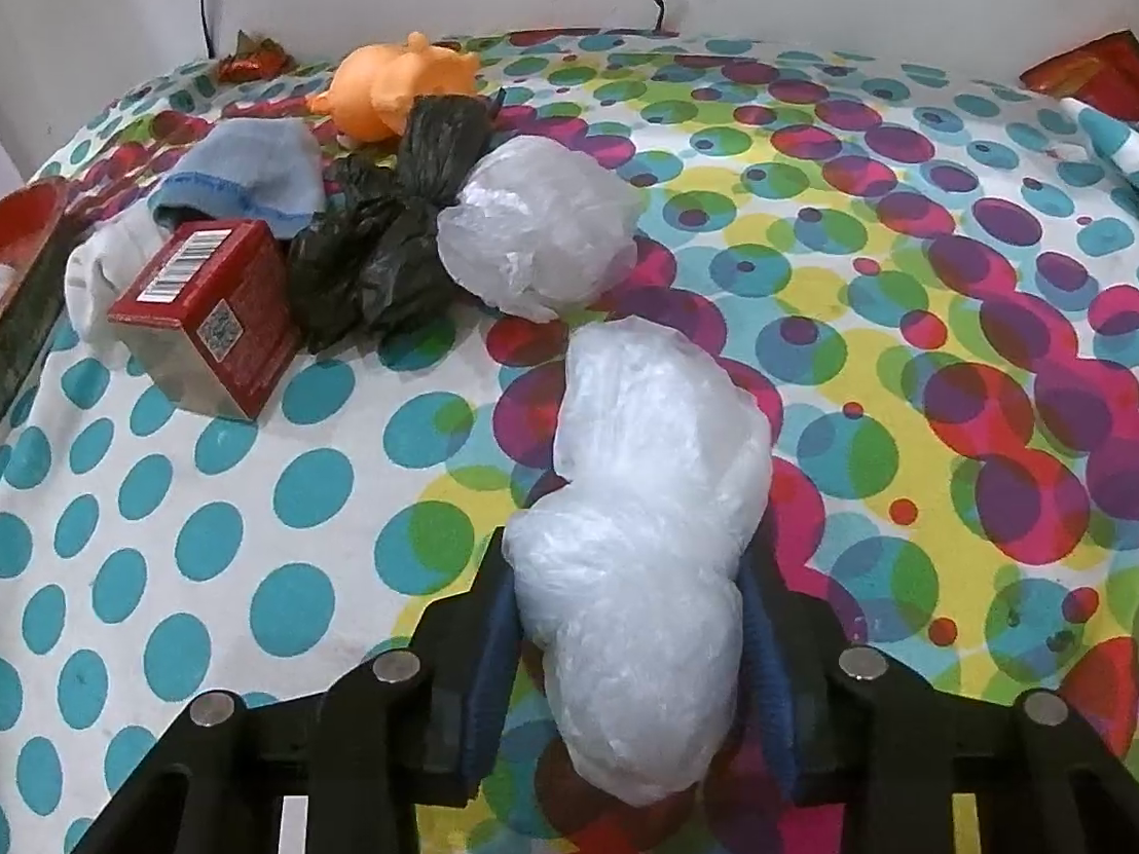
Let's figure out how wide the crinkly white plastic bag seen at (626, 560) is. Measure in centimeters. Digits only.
3.9
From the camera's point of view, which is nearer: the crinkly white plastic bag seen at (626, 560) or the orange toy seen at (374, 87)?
crinkly white plastic bag
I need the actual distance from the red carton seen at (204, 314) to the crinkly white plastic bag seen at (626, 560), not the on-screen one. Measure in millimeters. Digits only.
130
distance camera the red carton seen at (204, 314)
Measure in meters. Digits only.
0.141
